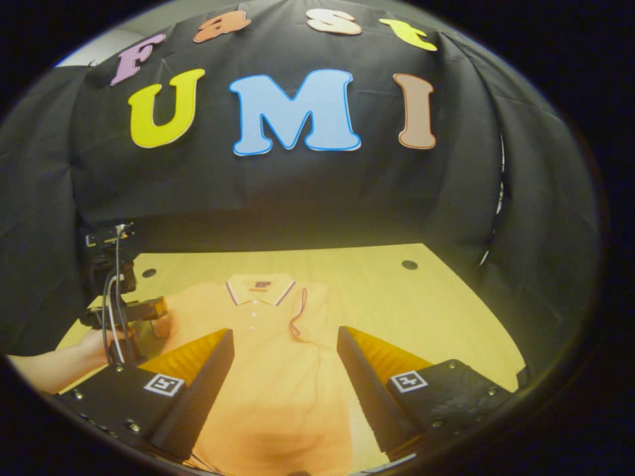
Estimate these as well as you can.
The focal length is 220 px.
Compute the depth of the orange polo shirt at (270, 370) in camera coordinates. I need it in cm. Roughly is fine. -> About 29 cm from the camera.
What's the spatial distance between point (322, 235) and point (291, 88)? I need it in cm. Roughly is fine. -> About 51 cm.
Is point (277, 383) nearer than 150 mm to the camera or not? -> No.
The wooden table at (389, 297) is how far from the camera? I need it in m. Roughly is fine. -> Maybe 0.48 m.
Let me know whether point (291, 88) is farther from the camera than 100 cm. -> No.
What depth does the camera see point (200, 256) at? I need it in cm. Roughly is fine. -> Close to 62 cm.
